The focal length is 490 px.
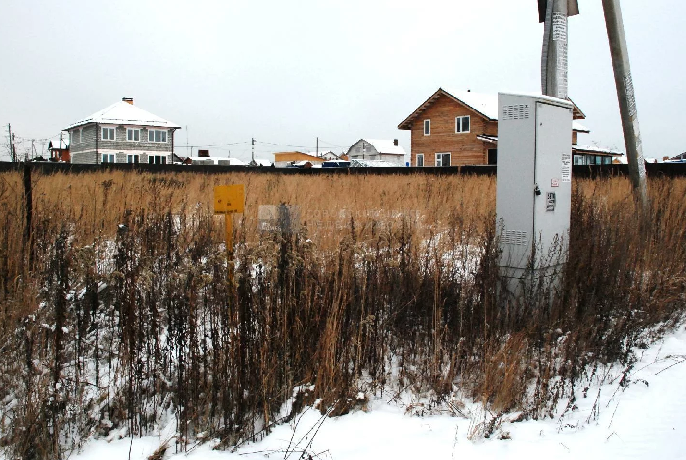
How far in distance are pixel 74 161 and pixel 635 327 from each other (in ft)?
205

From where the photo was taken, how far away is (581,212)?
21.2ft

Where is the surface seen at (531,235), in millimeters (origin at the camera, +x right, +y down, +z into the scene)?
(1726, 45, 4485)

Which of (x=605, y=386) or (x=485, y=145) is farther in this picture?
(x=485, y=145)

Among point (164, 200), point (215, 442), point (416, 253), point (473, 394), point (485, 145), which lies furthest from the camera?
point (485, 145)

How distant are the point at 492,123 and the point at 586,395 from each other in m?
35.0

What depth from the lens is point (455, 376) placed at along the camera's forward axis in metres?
3.66

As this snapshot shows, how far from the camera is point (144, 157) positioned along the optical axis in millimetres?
54014

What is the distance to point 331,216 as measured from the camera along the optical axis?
7.96 m

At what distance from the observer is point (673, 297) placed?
4624 mm

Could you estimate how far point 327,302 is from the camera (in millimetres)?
3672

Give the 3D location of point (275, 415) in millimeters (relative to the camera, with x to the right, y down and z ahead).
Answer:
(-433, 1178, 3125)

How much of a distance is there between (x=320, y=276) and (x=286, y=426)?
1.23m

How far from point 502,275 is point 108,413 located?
3.43 metres

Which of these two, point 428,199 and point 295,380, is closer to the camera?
point 295,380

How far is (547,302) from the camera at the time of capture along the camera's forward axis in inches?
173

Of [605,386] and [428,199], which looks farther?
[428,199]

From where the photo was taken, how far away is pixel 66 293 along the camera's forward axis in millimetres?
3218

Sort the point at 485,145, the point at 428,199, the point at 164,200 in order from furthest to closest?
1. the point at 485,145
2. the point at 428,199
3. the point at 164,200

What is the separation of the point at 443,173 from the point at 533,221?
574 inches

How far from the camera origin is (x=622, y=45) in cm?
759

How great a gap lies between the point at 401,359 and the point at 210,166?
21.4 metres

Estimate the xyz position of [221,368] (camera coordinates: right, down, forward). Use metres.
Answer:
(-0.80, 0.90, 3.20)
